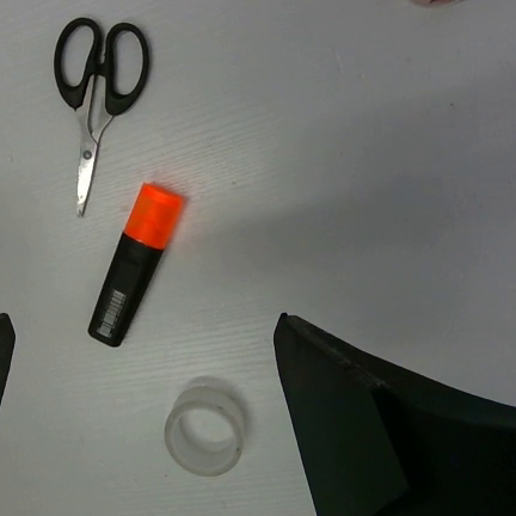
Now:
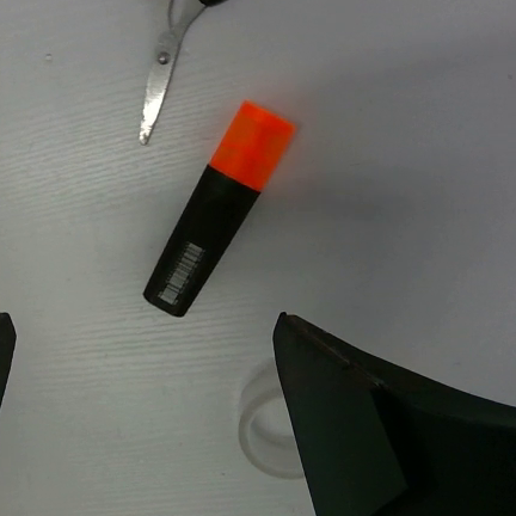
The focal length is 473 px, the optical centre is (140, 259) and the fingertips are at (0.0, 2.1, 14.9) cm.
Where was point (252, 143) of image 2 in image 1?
[153, 215]
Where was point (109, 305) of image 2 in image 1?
[64, 339]
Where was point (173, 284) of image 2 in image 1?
[106, 322]
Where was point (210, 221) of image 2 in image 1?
[128, 274]
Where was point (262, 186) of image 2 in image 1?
[164, 246]
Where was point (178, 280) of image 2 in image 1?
[109, 318]
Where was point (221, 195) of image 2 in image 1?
[134, 254]
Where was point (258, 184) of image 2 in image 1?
[160, 244]
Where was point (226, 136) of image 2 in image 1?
[133, 212]
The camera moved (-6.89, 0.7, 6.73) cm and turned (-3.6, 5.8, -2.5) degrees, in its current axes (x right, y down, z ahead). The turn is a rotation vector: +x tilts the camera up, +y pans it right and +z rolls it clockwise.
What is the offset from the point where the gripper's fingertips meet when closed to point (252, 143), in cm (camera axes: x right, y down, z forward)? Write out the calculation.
Match in image 1: (153, 215)
Lens distortion: small
Corrected for the turn = (153, 215) rotated by (3.6, -5.8, 2.5) degrees = (108, 184)
Parallax in x = 108 - 252 = -144 px
Pixels from centre = 108 - 140 = -32 px
Depth = (focal length * move right - pixels from centre * move ahead) / parallax = (473 * (-6.89) - (-32) * 6.73) / (-144) = (-3258.97 - (-215.36)) / (-144) = -3043.61 / (-144) = 21.1 cm
Right of the camera = (x - centre x) * depth / focal length = (252 - 140) * 21.1 / 473 = 5.0 cm
Down from the camera = (y - centre y) * depth / focal length = (143 - 259) * 21.1 / 473 = -5.2 cm
Offset = (right, down, depth) - fingertips = (5.0, -5.2, 21.1) - (0.0, 2.1, 14.9) = (5.0, -7.3, 6.2) cm
If I closed now, would that point be between the fingertips? no
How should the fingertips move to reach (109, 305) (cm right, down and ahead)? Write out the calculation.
Match in image 1: (64, 339)
Lens distortion: small
Corrected for the turn = (64, 339) rotated by (3.6, -5.8, 2.5) degrees = (12, 306)
Parallax in x = 12 - 109 = -97 px
Pixels from centre = 12 - 140 = -128 px
Depth = (focal length * move right - pixels from centre * move ahead) / parallax = (473 * (-6.89) - (-128) * 6.73) / (-97) = (-3258.97 - (-861.44)) / (-97) = -2397.53 / (-97) = 24.7 cm
Right of the camera = (x - centre x) * depth / focal length = (109 - 140) * 24.7 / 473 = -1.6 cm
Down from the camera = (y - centre y) * depth / focal length = (305 - 259) * 24.7 / 473 = 2.4 cm
Offset = (right, down, depth) - fingertips = (-1.6, 2.4, 24.7) - (0.0, 2.1, 14.9) = (-1.6, 0.3, 9.8) cm
If I closed now, would that point be between the fingertips? no
